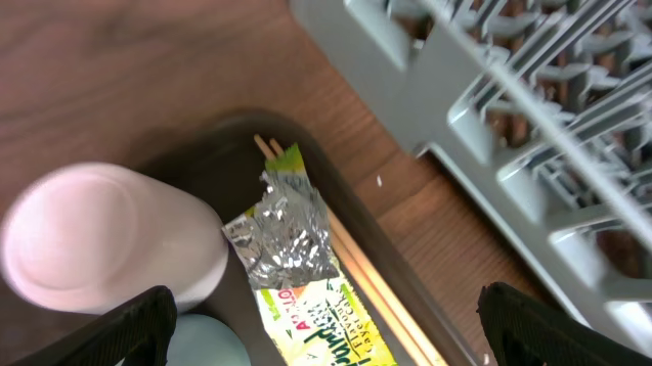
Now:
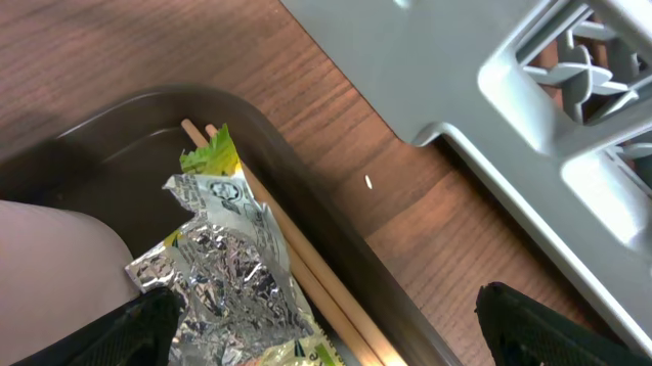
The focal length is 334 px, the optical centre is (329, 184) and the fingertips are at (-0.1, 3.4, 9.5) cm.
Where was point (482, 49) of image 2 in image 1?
[449, 100]
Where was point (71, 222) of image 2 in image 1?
[192, 199]
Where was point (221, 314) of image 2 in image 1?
[280, 261]
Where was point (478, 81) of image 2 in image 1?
[448, 118]
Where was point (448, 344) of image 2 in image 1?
[430, 293]
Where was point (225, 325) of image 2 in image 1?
[283, 268]
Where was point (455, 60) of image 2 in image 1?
[435, 105]
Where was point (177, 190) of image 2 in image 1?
[269, 179]
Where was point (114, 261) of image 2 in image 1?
[212, 224]
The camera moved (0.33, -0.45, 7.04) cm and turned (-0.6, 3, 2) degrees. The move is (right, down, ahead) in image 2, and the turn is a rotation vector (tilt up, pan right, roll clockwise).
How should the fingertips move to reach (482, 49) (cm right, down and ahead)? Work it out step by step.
Same point in image 1: (449, 100)
Lens distortion: small
With the camera's turn undone = (449, 100) rotated by (0.6, -3, -2) degrees = (427, 94)
Parallax in x = 427 - 482 = -55 px
Pixels from centre = 427 - 329 = 98 px
Depth = (focal length × move right - pixels from centre × move ahead) / parallax = (334 × 0.33 - 98 × 7.04) / (-55) = (110.22 - 689.92) / (-55) = -579.7 / (-55) = 10.5 cm
Right of the camera = (x - centre x) × depth / focal length = (482 - 329) × 10.5 / 334 = 4.8 cm
Down from the camera = (y - centre y) × depth / focal length = (49 - 184) × 10.5 / 334 = -4.2 cm
Offset = (right, down, depth) - fingertips = (4.8, -4.2, 10.5) - (-0.1, 3.4, 9.5) = (4.9, -7.6, 1.0) cm
If I closed now, would that point be between the fingertips? no
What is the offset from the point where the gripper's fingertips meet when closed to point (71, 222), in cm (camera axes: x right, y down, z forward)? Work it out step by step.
Same point in image 1: (192, 199)
Lens distortion: small
With the camera's turn undone = (192, 199) rotated by (0.6, -3, -2) degrees = (172, 201)
Parallax in x = 172 - 71 = 101 px
Pixels from centre = 172 - 329 = -157 px
Depth = (focal length × move right - pixels from centre × move ahead) / parallax = (334 × 0.33 - (-157) × 7.04) / 101 = (110.22 - (-1105.28)) / 101 = 1215.5 / 101 = 12.0 cm
Right of the camera ≈ -9.4 cm
Down from the camera ≈ 1.4 cm
Offset = (right, down, depth) - fingertips = (-9.4, 1.4, 12.0) - (-0.1, 3.4, 9.5) = (-9.3, -2.0, 2.5) cm
If I closed now, would that point be between the fingertips? no
